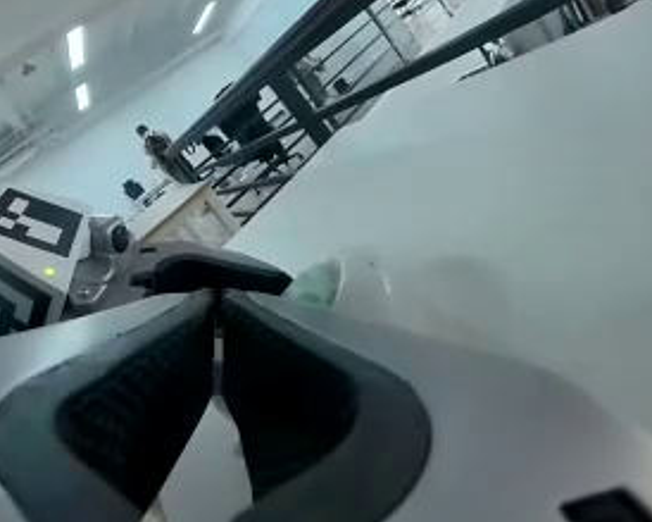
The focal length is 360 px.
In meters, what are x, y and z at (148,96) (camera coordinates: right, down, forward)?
(-3.333, -3.002, 5.762)

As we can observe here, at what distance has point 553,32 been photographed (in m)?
6.390

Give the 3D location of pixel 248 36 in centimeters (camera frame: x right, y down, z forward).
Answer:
(-129.9, -410.5, 570.5)

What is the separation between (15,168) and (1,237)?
287.55 inches

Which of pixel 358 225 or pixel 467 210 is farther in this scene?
pixel 358 225

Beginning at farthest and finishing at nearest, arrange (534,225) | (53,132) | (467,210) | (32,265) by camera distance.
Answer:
(53,132) > (467,210) > (534,225) > (32,265)

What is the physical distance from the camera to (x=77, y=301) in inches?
7.14

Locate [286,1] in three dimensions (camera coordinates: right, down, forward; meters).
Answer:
(-0.505, -4.710, 5.492)

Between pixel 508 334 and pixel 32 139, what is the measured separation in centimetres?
739.1

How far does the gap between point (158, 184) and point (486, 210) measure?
7.024 meters

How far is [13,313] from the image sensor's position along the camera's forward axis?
0.158 meters

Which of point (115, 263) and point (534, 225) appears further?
point (534, 225)

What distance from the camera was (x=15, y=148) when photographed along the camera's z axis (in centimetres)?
482.5

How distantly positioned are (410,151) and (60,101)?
7.073 m

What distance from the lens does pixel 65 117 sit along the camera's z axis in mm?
5076

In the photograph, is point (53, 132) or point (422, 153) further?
point (53, 132)

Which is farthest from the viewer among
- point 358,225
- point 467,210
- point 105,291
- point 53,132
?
point 53,132

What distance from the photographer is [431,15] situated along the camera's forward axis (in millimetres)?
5029

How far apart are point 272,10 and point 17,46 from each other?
16.909 feet

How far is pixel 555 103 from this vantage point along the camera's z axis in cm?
37.0

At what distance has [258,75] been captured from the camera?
3.412ft

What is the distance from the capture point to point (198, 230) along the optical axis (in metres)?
1.899

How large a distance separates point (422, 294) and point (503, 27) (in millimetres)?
596
